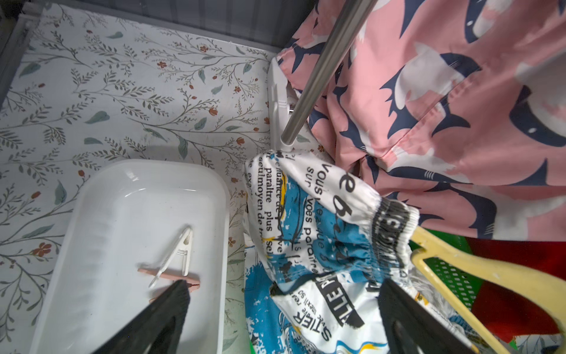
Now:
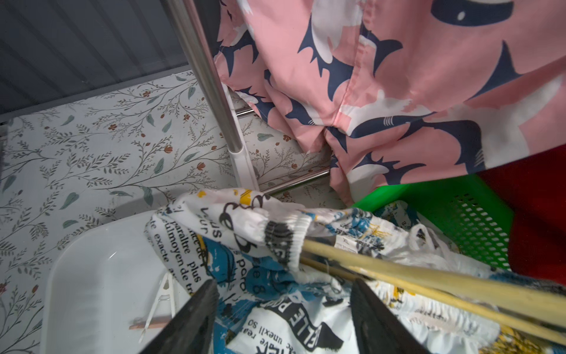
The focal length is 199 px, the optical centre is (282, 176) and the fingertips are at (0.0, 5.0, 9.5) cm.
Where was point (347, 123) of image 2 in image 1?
[392, 161]
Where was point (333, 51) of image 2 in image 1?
[407, 101]
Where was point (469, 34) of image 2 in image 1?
[529, 144]
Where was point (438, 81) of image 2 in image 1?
[486, 163]
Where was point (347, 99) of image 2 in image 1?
[402, 143]
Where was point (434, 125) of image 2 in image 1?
[459, 192]
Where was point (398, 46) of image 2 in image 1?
[466, 125]
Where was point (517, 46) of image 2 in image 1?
[554, 166]
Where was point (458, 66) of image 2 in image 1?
[506, 160]
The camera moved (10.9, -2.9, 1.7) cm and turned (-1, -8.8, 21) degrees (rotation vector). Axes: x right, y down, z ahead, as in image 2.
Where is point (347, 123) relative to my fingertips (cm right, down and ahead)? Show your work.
Match in image 1: (392, 161)
Lens distortion: small
Corrected for the turn = (392, 161) rotated by (1, 8.8, -21) degrees = (420, 107)
Disparity in x = 420 - 347 = 73 px
Pixels from centre = 420 - 282 = 138 px
Depth = (focal length * move right - pixels from centre * move ahead) / disparity = (199 * 10.9 - 138 * 1.7) / 73 = (2169.1 - 234.6) / 73 = 1934.5 / 73 = 26.5 cm
Right of the camera: about 8.7 cm
Down from the camera: about -6.7 cm
From the fingertips = (right, down, depth) - fingertips = (8.7, -6.7, 26.5) - (0.0, 5.0, 9.5) = (8.7, -11.7, 17.0) cm
If I closed now, would that point be between the fingertips? no
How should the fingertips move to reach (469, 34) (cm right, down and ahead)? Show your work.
Match in image 1: (529, 144)
Lens distortion: small
Corrected for the turn = (529, 144) rotated by (1, 8.8, -21) degrees = (589, 18)
Disparity in x = 589 - 469 = 120 px
Pixels from centre = 589 - 282 = 307 px
Depth = (focal length * move right - pixels from centre * move ahead) / disparity = (199 * 10.9 - 307 * 1.7) / 120 = (2169.1 - 521.9) / 120 = 1647.2 / 120 = 13.7 cm
Right of the camera: about 12.9 cm
Down from the camera: about -9.2 cm
From the fingertips = (right, down, depth) - fingertips = (12.9, -9.2, 13.7) - (0.0, 5.0, 9.5) = (12.9, -14.2, 4.2) cm
If I closed now, would that point be between the fingertips? no
